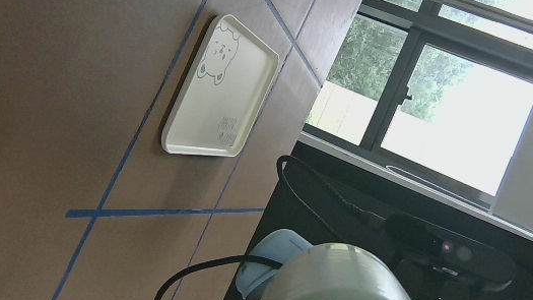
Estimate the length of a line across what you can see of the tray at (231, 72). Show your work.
Real size ≈ 22.3 cm
Edges: (195, 154), (250, 32)
Size in the image = sqrt((250 - 195)^2 + (154 - 32)^2) = 134 px
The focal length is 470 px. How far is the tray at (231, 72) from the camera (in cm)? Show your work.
Distance = focal length * real size / size in the image = 470 * 22.3 / 134 = 78.2 cm
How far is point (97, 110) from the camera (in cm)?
52.0
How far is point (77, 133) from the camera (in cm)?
50.3
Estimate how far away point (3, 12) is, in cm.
36.9
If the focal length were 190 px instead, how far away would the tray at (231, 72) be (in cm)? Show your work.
Distance = focal length * real size / size in the image = 190 * 22.3 / 134 = 31.6 cm
